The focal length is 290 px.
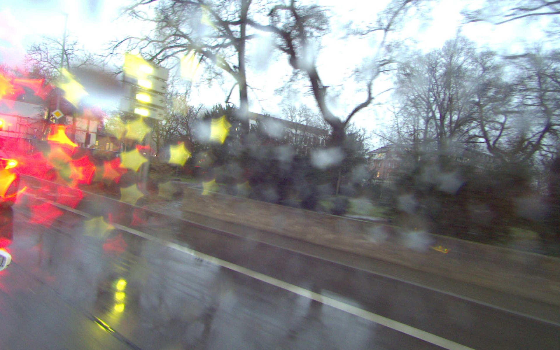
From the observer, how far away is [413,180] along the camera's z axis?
25.1 feet

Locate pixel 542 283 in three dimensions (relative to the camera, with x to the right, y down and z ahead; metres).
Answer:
(4.51, 1.68, 4.97)

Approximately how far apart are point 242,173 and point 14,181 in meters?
5.91

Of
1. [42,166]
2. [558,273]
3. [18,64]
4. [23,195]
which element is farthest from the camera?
[42,166]

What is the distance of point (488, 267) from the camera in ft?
17.6

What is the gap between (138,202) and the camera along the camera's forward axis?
35.8 ft

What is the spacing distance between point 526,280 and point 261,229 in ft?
18.8

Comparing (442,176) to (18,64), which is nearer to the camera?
(442,176)

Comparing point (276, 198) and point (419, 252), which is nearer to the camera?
point (419, 252)

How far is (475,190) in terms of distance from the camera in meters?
6.74

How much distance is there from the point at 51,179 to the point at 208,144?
61.7ft

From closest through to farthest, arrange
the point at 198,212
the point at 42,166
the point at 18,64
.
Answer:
the point at 198,212 < the point at 18,64 < the point at 42,166

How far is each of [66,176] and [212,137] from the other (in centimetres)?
2046

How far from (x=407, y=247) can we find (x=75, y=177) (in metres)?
14.2

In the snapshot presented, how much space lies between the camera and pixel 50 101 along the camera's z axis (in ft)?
50.6

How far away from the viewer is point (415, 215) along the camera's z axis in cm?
743

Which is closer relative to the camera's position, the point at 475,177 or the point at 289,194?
the point at 475,177

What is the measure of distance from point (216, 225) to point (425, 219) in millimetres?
5641

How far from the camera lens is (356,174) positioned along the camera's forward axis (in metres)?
43.3

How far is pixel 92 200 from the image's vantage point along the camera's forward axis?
36.3 ft

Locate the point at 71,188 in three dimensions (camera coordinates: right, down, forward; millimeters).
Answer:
(-8875, 249, 12183)

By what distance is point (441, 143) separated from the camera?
746 inches

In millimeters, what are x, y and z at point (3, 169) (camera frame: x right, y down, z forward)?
(-6277, -296, 6494)
